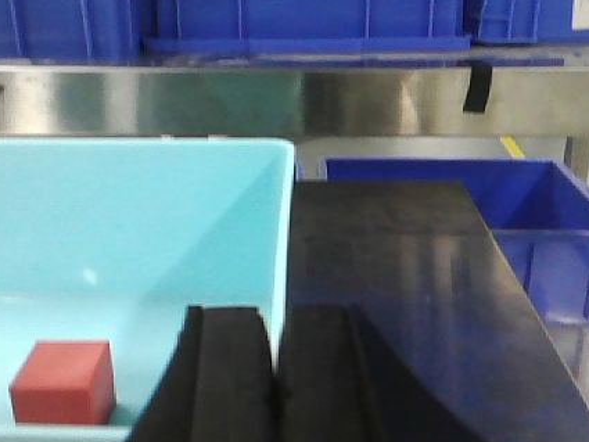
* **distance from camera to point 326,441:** 8.4 cm
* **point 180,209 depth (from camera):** 41.0 cm
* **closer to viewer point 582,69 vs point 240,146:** Point 240,146
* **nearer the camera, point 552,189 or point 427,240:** Point 427,240
